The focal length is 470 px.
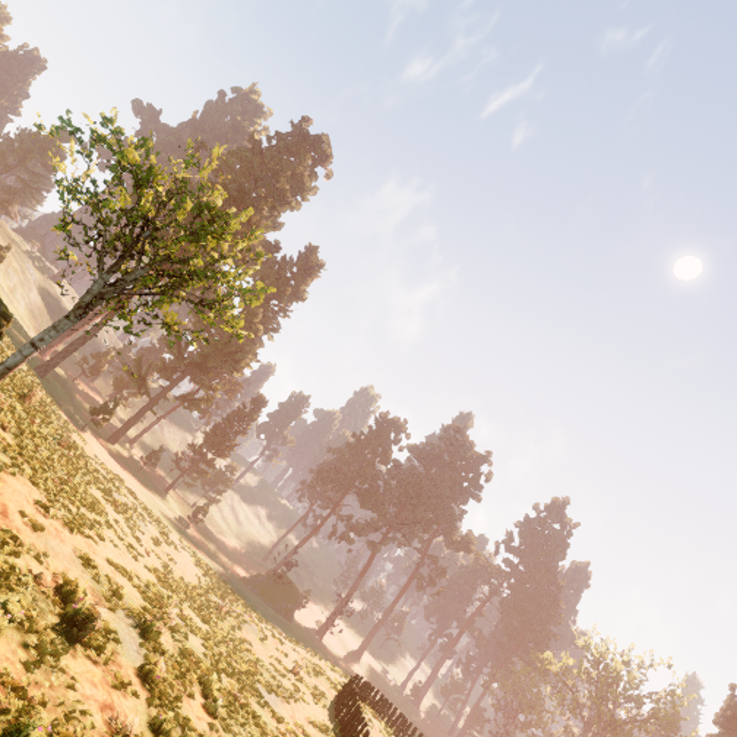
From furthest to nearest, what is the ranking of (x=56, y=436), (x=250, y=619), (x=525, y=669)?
(x=525, y=669) → (x=250, y=619) → (x=56, y=436)

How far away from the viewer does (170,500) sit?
172 feet

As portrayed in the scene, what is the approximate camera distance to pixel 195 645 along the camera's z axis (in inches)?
544

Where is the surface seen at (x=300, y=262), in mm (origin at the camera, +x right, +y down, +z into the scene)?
(-8506, -12982, 57812)

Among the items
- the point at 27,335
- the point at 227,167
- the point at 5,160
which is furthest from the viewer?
the point at 5,160

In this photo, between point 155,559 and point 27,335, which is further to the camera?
point 27,335

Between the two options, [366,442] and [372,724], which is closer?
[372,724]

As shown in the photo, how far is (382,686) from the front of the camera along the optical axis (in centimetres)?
6364

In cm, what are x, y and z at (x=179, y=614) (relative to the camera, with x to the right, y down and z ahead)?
(-675, 878, 1603)

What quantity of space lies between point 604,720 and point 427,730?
921 inches

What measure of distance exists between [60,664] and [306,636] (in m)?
48.3

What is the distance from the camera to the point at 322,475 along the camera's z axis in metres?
63.5

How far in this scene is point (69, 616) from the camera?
8337mm

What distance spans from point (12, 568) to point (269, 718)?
10.1 meters

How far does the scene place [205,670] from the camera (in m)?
12.2

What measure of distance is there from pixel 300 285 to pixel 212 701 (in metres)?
49.5

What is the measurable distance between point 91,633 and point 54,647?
110 cm

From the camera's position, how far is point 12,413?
16963mm

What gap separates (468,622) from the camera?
77.2 metres

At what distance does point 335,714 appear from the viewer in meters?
20.4

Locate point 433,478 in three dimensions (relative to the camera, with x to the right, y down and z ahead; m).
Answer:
(10.14, 17.58, 74.09)

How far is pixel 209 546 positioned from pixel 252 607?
1916 centimetres

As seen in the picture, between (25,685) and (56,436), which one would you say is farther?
(56,436)
